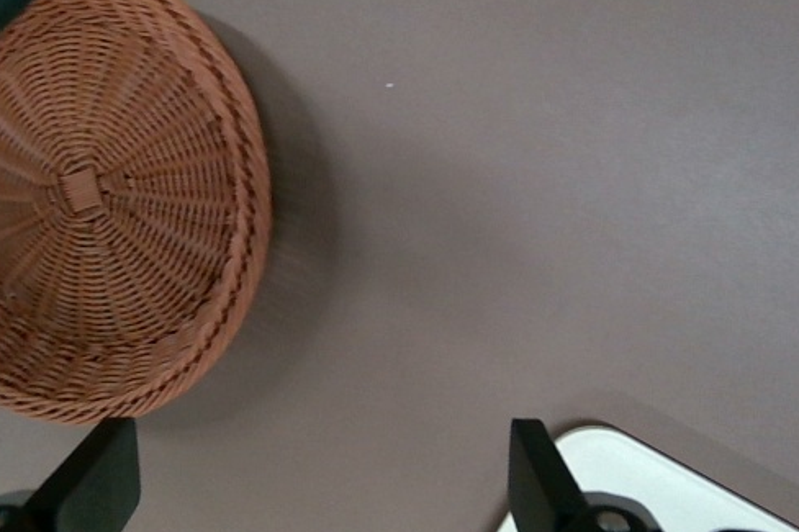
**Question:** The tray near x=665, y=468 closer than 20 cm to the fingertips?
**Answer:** no

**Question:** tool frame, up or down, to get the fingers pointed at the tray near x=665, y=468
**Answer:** down

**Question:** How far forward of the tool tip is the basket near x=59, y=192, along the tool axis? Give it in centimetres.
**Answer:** 27.6

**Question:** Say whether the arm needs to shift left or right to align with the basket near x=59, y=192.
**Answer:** left

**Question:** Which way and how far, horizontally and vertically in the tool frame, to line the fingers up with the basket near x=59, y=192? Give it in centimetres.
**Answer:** left by 20.1 and up by 2.8

